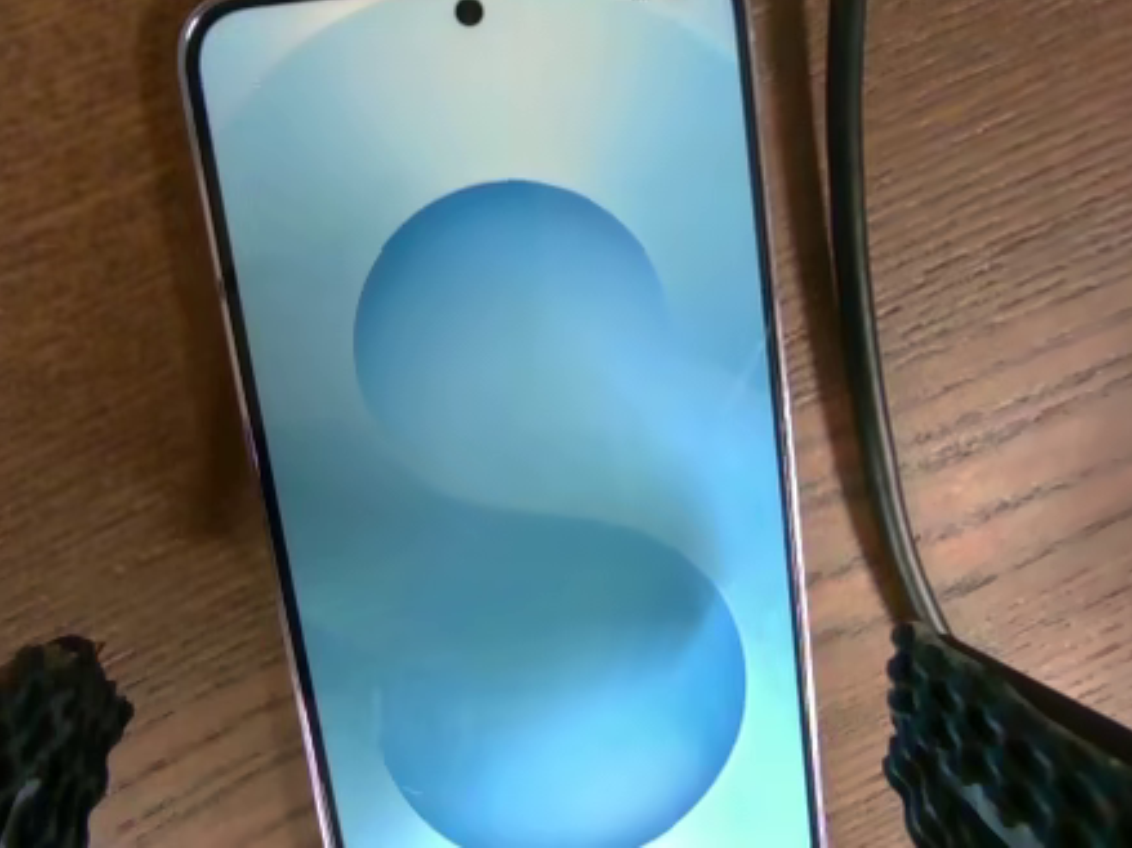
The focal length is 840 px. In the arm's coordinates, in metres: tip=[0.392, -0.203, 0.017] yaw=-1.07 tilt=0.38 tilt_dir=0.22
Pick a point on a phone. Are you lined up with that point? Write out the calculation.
Phone: pixel (496, 411)
Spot straight below the gripper: (489, 624)
Error right in the picture ≈ 0.001 m
Error up in the picture ≈ 0.029 m
Picture right, in the arm's axes = (cos(yaw), sin(yaw)) = (cos(-1.07), sin(-1.07)) = (0.480, -0.877)
Picture up, in the arm's axes = (-sin(yaw), cos(yaw)) = (0.877, 0.480)
Move = error right × picture right + error up × picture up = 0.001 × (0.480, -0.877) + 0.029 × (0.877, 0.480) = (0.026, 0.013) m
New position = tip + move = (0.392, -0.203) + (0.026, 0.013) = (0.418, -0.190) m
Distance to move = √(0.026² + 0.013²) = 0.029 m
Lined up (within 0.02 m)? 0.029 ≥ 0.02, so no
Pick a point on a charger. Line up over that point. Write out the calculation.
Charger: pixel (867, 308)
Spot straight below the gripper: (489, 624)
Error right in the picture ≈ 0.054 m
Error up in the picture ≈ 0.043 m
Picture right, in the arm's axes = (cos(yaw), sin(yaw)) = (cos(-1.07), sin(-1.07)) = (0.480, -0.877)
Picture up, in the arm's axes = (-sin(yaw), cos(yaw)) = (0.877, 0.480)
Move = error right × picture right + error up × picture up = 0.054 × (0.480, -0.877) + 0.043 × (0.877, 0.480) = (0.064, -0.027) m
New position = tip + move = (0.392, -0.203) + (0.064, -0.027) = (0.456, -0.230) m
Distance to move = √(0.064² + (-0.027)²) = 0.069 m
Lined up already (within 0.02 m)? 0.069 ≥ 0.02, so no
